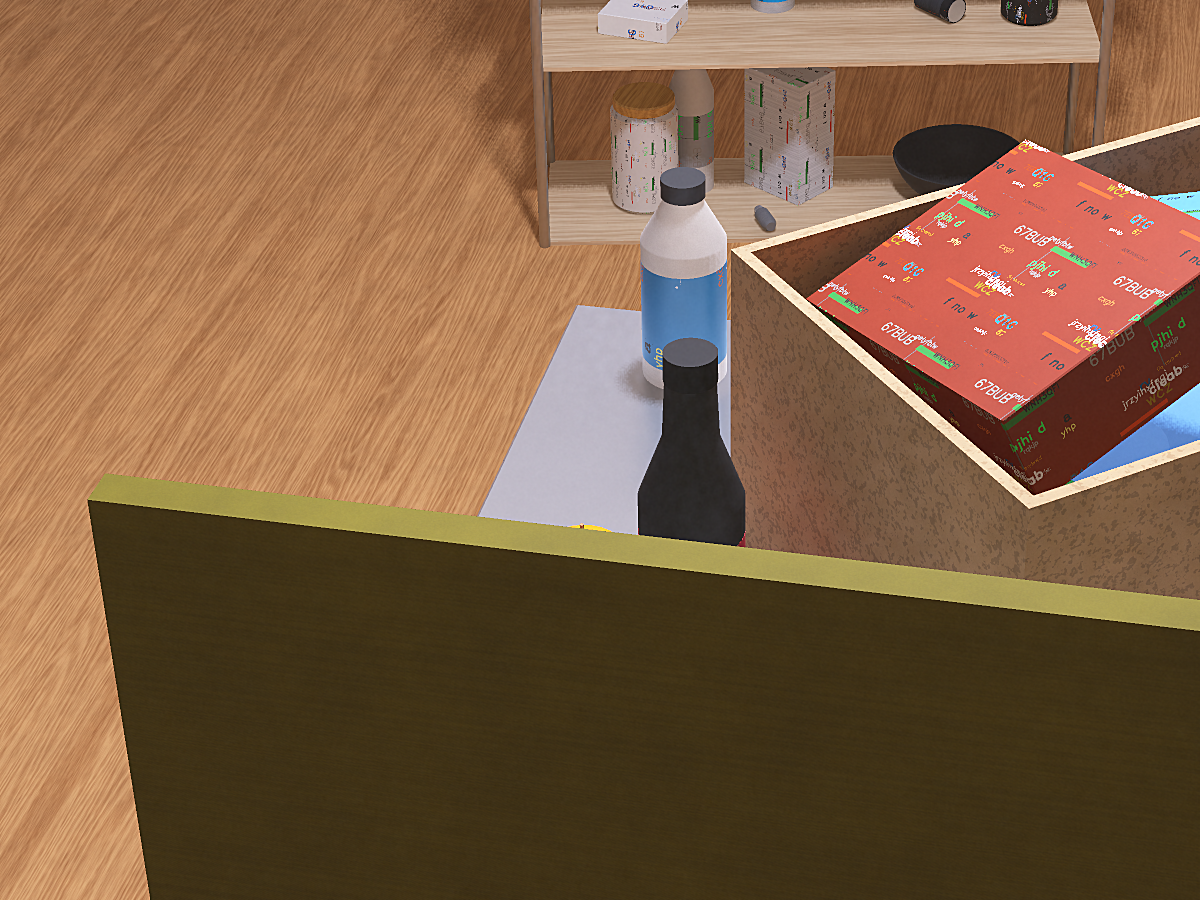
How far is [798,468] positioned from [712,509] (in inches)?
4.10

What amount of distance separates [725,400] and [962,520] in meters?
0.450

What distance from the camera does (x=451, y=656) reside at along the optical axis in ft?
3.768

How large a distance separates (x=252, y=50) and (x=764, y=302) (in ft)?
8.418

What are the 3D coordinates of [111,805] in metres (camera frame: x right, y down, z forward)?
(-0.467, 0.340, 2.619)

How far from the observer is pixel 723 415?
1841mm

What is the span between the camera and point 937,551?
145.9 centimetres

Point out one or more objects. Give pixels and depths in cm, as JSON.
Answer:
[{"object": "bottle", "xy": [682, 272], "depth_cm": 181.5}]

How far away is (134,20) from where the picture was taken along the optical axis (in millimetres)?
4104

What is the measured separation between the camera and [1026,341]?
146.0 cm

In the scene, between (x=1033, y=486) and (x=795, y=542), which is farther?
(x=795, y=542)

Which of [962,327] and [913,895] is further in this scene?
[962,327]

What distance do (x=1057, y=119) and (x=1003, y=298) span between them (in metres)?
2.323

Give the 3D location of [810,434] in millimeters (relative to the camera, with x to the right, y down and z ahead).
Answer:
(120, -9, 1557)

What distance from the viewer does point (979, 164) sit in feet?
11.846

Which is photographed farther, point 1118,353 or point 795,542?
point 795,542

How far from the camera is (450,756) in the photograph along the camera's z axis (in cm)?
118.0

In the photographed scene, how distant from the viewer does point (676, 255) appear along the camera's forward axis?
1809 mm
